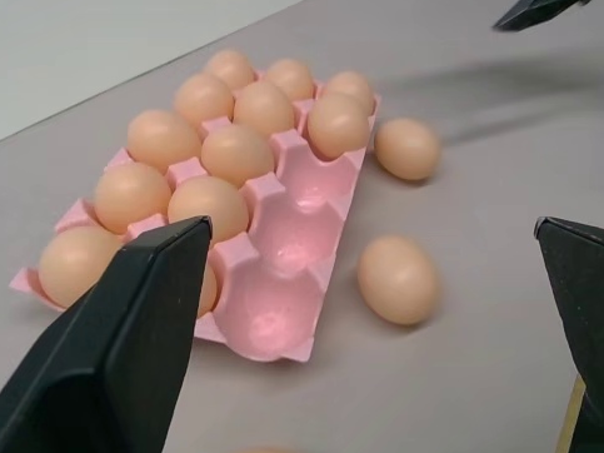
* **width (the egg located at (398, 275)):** 4 cm
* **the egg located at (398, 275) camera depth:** 23 cm
